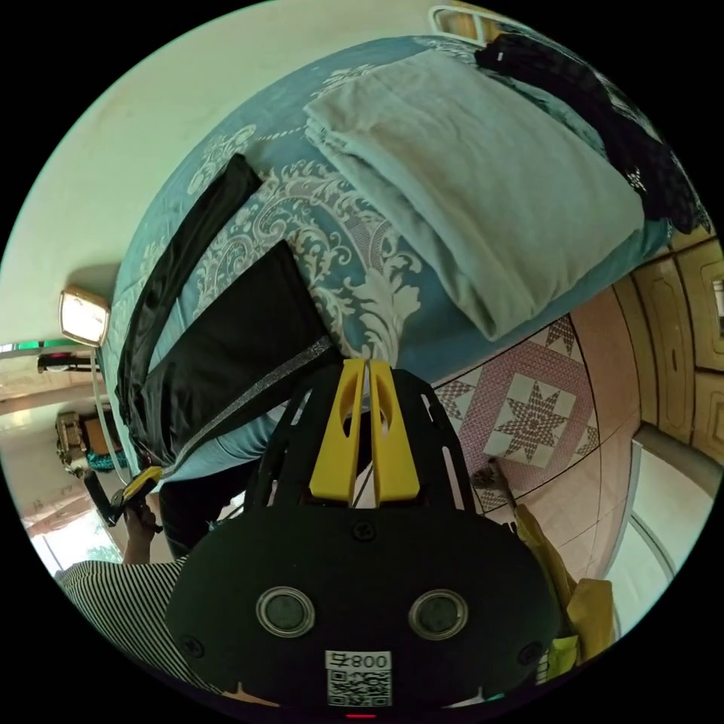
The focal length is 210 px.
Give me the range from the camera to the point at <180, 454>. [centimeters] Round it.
Close to 41 centimeters.
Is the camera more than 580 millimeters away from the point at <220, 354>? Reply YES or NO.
NO.
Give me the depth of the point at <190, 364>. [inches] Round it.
It's about 14 inches away.
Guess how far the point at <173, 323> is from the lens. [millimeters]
Approximately 377 millimeters.
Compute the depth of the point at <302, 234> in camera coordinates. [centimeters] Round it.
I'd estimate 26 centimeters.
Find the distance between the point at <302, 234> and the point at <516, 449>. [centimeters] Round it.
I get 106 centimeters.
